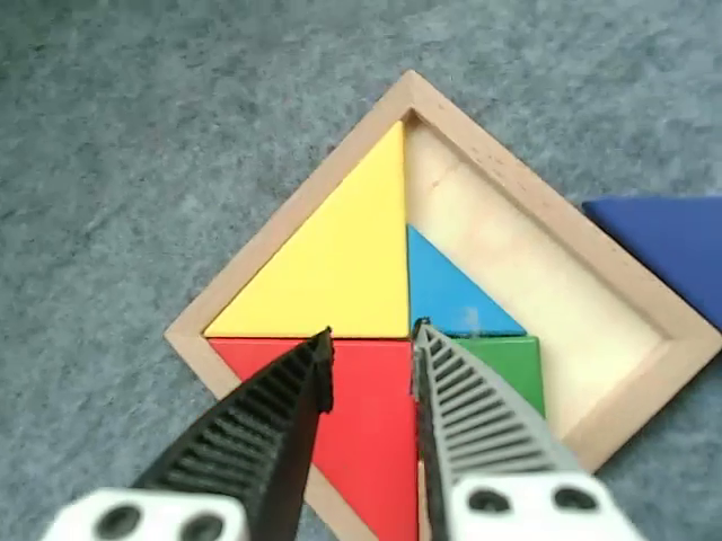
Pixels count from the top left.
Let me check the distance from the small light-blue triangle seen at x=451, y=306 to the large red triangle seen at x=372, y=418. (Unit: inches) 1.7
Checking: how far is the surface at x=264, y=336 from my camera right now? (Unit: inches) 6.5
How far away from the viewer does the small light-blue triangle seen at x=451, y=306 sit? (Unit: inches) 6.1
Which one is more in the foreground, the large yellow triangle seen at x=340, y=254 or the surface at x=518, y=480? surface at x=518, y=480
How far back from the lens is the large red triangle seen at x=372, y=418? (Unit: inches) 6.2
